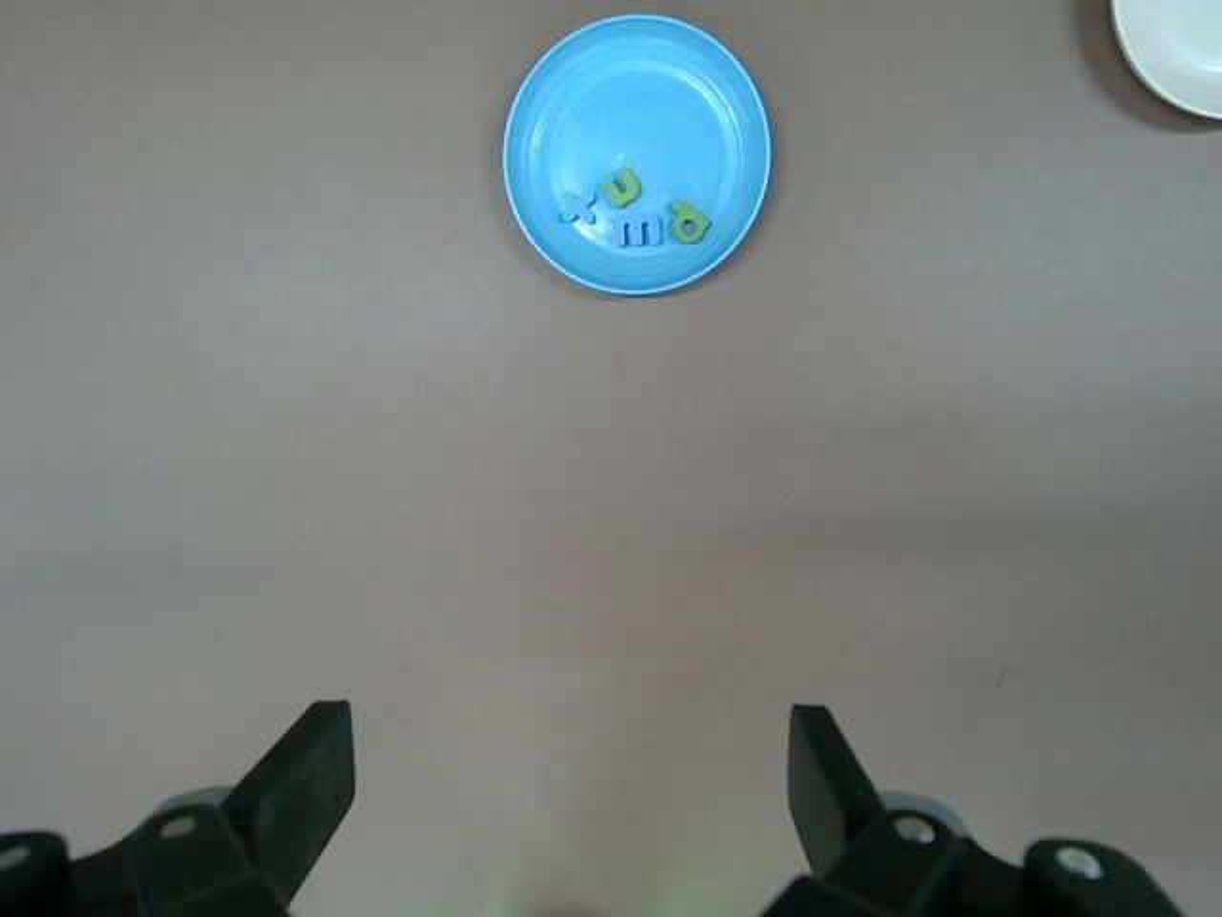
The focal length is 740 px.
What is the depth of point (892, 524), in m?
0.613
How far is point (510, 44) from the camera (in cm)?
56.4
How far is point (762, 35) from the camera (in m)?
0.554
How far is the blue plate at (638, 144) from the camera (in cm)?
55.3
